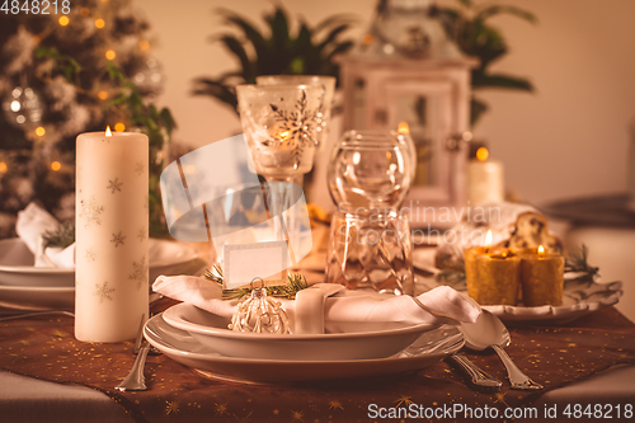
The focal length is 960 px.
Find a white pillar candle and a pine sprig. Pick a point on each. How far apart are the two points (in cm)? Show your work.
White pillar candle: at (111, 236), depth ≈ 91.2 cm
Pine sprig: at (271, 290), depth ≈ 89.0 cm
Difference in the image plane ≈ 16.1 cm
Depth difference = 91.2 - 89.0 = 2.2 cm
Distance = sqrt(difference in the image plane^2 + depth difference^2) = sqrt(16.1^2 + 2.2^2) = 16.2 cm
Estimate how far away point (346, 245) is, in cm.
101.7
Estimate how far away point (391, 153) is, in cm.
119.8
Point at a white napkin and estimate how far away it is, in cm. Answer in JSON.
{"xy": [333, 304], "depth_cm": 84.0}
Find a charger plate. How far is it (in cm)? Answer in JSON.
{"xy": [299, 369], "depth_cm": 76.0}
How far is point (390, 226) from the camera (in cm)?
101.5
